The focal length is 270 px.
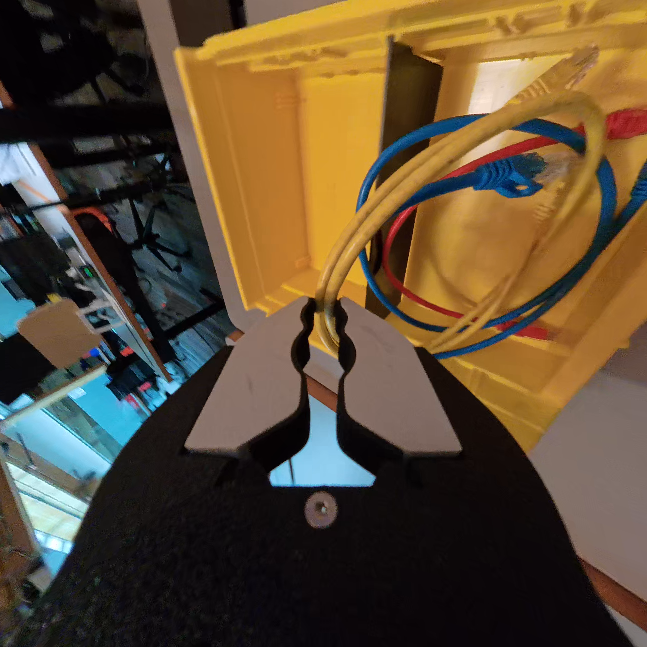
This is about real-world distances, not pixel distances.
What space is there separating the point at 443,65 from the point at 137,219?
8.616ft

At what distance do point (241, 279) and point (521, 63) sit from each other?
249 mm

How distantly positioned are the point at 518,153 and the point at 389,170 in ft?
0.216

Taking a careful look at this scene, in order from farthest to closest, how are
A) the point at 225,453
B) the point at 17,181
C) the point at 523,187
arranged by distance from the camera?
the point at 17,181 → the point at 523,187 → the point at 225,453

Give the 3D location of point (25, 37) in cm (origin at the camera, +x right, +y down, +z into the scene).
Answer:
(-105.9, -101.6, 96.3)

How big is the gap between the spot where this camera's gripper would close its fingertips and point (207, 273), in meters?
2.328

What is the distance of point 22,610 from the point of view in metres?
3.316

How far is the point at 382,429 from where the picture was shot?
67 mm

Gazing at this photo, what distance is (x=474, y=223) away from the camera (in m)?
0.197

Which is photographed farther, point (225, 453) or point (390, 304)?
point (390, 304)

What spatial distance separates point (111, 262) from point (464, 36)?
1734 millimetres

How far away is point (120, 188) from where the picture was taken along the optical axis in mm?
1406

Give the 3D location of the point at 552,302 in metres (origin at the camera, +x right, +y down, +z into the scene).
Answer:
(0.144, -0.013, 0.171)

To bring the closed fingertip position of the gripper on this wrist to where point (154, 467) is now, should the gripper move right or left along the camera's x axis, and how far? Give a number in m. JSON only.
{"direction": "left", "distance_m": 0.036}

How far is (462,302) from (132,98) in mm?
2211

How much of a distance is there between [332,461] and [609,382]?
21.02 inches

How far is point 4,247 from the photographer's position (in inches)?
72.78

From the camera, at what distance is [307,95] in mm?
229

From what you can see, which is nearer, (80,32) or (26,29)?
(26,29)

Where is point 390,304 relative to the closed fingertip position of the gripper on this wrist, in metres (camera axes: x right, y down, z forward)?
(0.051, -0.004, 0.063)

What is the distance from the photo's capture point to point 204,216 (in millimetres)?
460

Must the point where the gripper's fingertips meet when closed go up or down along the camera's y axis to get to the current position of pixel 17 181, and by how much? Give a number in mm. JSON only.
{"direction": "up", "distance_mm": 716}

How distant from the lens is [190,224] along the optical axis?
6.477ft

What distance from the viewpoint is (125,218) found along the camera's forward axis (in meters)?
2.499

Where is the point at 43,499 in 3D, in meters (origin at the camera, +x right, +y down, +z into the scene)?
(-4.917, 3.084, 4.763)

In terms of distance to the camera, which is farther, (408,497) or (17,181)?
(17,181)

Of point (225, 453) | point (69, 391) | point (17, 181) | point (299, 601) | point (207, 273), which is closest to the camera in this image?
point (299, 601)
